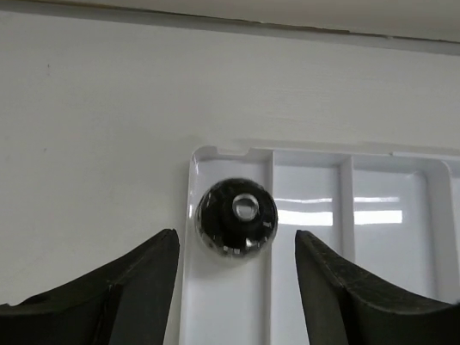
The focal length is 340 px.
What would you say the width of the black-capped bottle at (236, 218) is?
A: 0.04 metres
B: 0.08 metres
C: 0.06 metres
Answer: C
